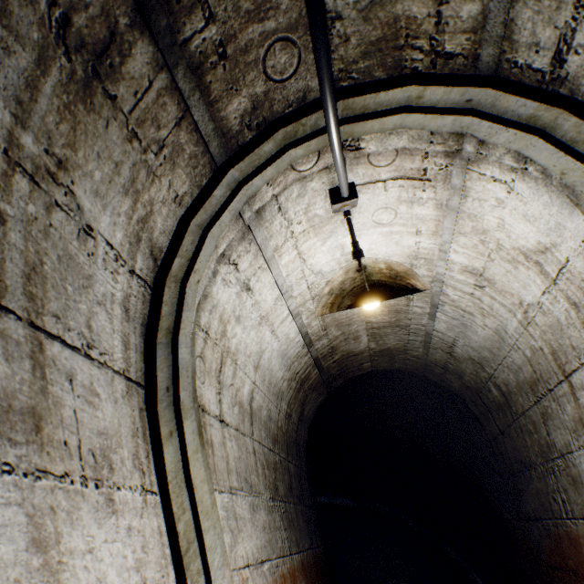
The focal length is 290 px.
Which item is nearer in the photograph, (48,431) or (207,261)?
(48,431)

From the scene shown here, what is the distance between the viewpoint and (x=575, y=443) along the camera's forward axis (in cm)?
152

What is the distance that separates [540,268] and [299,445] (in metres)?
2.25

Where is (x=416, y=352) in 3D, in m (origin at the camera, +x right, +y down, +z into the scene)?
(1.02, 0.50, 2.39)

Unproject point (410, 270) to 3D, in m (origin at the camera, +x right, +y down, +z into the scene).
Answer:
(0.45, -0.08, 1.11)

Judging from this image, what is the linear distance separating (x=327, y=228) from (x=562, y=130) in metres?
0.84

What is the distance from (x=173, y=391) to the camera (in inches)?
40.3

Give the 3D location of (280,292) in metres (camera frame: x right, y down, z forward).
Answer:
(-0.06, 0.00, 1.57)

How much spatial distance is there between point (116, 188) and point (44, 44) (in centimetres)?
31

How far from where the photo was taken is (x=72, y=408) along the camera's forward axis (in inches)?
28.0

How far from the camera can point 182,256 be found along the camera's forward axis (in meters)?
0.98

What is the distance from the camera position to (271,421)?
2014mm

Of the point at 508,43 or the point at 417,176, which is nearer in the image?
the point at 508,43

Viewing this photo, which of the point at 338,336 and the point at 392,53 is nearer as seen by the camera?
the point at 392,53

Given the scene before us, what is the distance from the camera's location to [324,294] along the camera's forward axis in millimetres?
1164

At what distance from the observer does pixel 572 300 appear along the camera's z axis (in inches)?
48.3

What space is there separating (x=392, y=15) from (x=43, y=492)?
1.43 meters

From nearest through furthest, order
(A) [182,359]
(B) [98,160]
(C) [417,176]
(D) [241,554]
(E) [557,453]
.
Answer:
(B) [98,160] → (A) [182,359] → (C) [417,176] → (D) [241,554] → (E) [557,453]

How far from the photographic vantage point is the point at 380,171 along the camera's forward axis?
1198mm

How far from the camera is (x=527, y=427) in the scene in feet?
6.28

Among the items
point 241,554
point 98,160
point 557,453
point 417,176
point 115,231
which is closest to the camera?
point 98,160

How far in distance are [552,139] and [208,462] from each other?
1623mm

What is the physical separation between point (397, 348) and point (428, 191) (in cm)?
148
